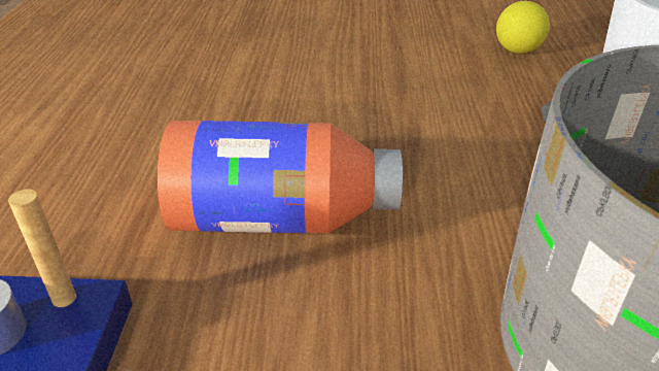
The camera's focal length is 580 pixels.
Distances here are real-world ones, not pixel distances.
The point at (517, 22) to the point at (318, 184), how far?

10.2 inches.

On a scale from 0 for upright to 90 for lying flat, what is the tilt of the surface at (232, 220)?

11 deg.

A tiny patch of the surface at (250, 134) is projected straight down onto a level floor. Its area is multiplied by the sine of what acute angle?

85 deg.

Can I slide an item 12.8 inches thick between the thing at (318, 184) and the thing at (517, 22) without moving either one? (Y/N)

N.

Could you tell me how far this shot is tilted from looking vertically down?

52 deg.

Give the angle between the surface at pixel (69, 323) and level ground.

0 deg.

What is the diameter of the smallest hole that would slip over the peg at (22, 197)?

0.4 inches.

